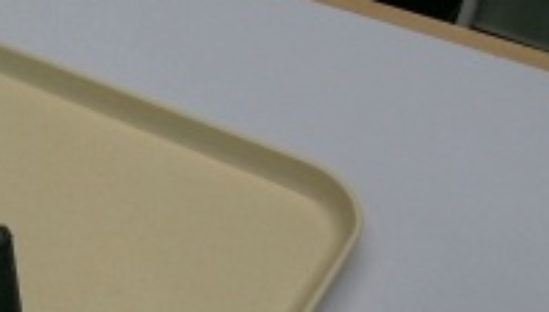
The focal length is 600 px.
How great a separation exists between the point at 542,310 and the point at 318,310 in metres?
0.09

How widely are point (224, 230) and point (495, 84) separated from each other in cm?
22.3

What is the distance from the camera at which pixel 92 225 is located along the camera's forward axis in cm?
22.4

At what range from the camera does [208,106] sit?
311 mm

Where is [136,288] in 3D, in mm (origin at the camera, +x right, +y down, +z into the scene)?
(-47, 46, 201)

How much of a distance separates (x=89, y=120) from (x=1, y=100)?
0.04 meters

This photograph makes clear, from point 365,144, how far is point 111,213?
0.13 metres

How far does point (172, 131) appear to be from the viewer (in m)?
0.27

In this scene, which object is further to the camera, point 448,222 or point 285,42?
point 285,42

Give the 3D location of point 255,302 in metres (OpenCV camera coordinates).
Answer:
(-0.007, 0.050, 0.203)

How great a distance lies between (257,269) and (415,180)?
3.96 inches

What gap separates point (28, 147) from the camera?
0.26 metres

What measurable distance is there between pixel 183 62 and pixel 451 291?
19.9cm

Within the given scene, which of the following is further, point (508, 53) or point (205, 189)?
point (508, 53)

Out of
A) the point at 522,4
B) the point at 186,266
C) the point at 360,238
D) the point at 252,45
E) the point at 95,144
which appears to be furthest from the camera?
the point at 522,4

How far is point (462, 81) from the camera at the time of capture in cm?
37.2

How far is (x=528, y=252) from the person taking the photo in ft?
0.81

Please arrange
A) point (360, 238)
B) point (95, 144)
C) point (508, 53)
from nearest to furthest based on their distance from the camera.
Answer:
point (360, 238) < point (95, 144) < point (508, 53)

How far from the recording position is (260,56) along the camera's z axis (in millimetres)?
365

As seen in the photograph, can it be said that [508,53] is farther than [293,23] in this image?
Yes

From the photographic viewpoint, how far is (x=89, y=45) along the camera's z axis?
0.35 meters

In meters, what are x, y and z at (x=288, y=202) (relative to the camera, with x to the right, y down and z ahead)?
(0.005, 0.020, 0.247)

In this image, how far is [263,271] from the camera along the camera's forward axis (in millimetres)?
214
